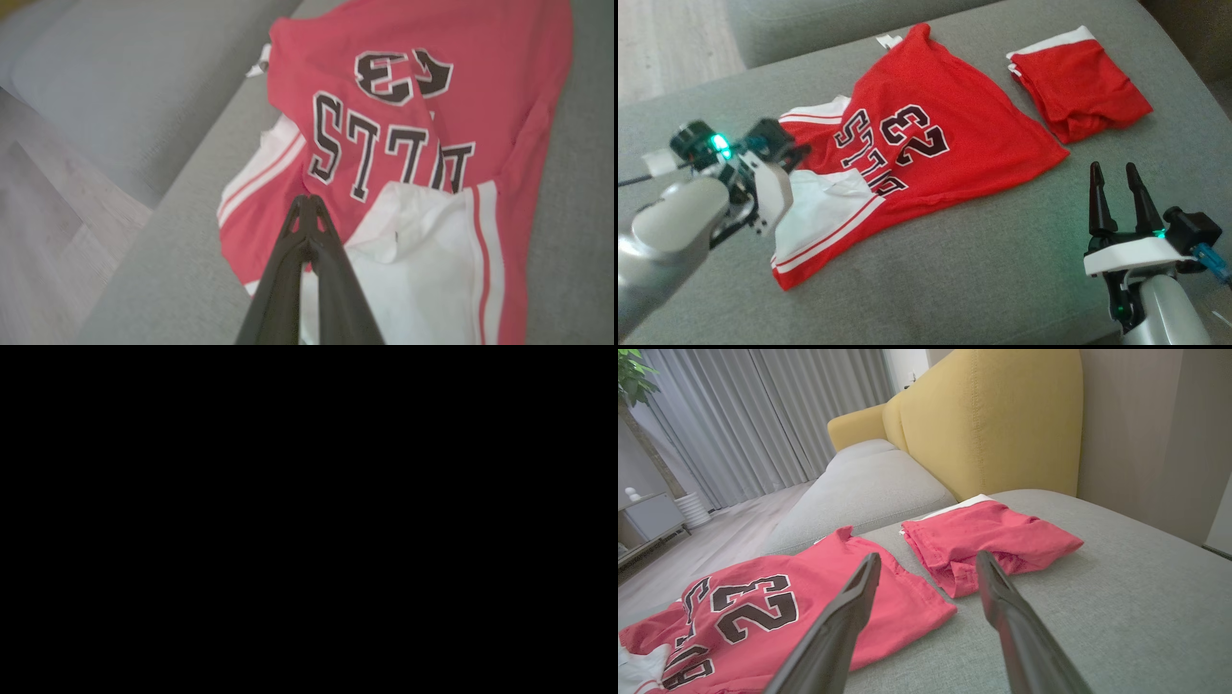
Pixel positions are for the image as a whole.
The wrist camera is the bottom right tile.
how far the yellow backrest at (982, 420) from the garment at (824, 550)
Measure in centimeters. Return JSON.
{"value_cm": 43.6}
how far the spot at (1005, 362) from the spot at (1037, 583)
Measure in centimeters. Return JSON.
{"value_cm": 48.6}
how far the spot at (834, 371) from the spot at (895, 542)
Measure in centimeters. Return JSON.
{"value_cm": 356.9}
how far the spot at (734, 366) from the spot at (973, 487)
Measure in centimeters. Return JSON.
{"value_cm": 372.9}
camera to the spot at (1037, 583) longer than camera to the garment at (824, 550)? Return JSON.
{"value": false}
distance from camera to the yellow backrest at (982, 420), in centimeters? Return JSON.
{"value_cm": 53.0}
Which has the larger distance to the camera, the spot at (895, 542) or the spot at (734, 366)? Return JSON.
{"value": "spot at (734, 366)"}
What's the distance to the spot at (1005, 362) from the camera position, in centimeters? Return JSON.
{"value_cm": 48.1}
